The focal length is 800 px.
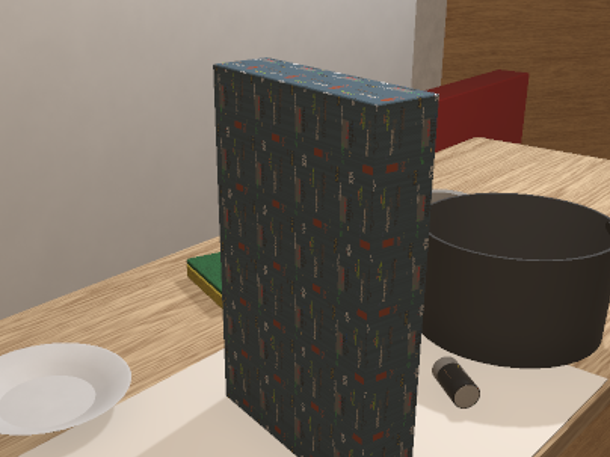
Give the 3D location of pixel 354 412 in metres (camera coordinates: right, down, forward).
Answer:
(0.035, 0.132, 0.567)

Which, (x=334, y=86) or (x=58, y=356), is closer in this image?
(x=334, y=86)

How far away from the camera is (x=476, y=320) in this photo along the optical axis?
78.3cm

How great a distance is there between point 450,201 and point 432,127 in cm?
40.8

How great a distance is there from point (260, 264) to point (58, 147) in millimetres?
558

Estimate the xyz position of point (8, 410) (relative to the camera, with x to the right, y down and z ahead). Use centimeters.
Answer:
(-26.7, 16.5, 69.6)

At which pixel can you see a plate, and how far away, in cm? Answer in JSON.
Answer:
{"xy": [43, 388], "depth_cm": 73.2}

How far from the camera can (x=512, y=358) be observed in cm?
78.4

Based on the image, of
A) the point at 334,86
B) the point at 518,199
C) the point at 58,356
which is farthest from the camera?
the point at 518,199

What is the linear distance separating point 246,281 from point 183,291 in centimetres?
31.2

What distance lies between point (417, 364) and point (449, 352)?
24.8 centimetres

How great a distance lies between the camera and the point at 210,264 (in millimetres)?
962

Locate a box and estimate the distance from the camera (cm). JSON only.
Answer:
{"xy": [325, 263], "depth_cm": 55.7}

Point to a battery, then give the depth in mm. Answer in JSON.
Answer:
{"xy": [456, 382], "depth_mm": 716}

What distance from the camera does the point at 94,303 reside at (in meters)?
0.915

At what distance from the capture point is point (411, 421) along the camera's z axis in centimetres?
59.3

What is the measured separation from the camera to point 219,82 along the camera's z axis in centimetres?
62.1

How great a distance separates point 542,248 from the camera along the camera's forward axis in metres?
0.931

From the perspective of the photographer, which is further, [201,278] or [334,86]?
[201,278]

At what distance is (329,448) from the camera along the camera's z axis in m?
0.604

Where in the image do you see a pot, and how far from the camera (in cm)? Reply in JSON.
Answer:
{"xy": [538, 293], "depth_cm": 75.6}
